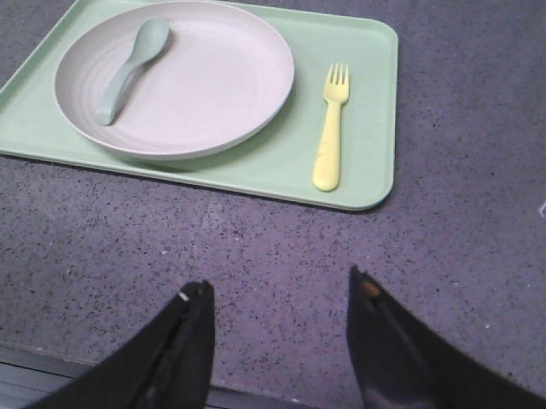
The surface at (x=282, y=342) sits 0.281m from the camera.
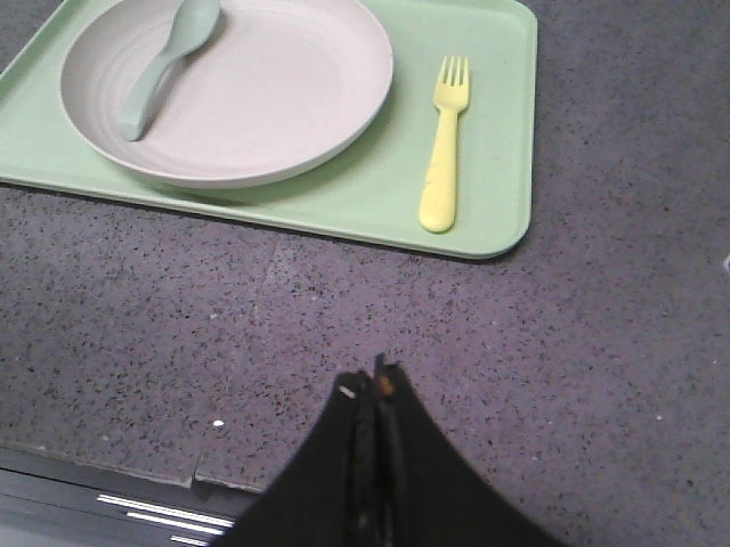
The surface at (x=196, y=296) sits 0.315m from the camera.
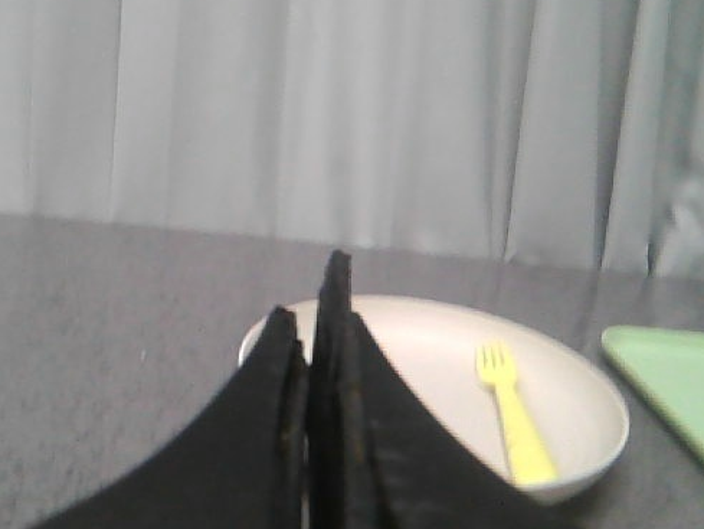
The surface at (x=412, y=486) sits 0.069m from the camera.
